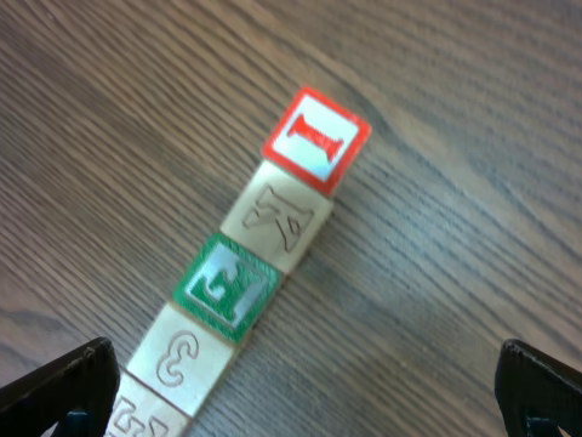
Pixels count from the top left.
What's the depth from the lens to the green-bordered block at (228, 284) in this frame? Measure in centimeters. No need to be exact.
14 cm.
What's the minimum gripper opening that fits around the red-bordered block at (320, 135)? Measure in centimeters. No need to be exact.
3 cm.
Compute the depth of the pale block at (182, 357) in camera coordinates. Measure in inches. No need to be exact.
5 in.
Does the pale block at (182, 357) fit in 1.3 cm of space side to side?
Nope.
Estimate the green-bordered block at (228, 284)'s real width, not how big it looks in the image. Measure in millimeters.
30 mm.
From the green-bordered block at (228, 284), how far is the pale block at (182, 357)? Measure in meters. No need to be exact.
0.03 m.
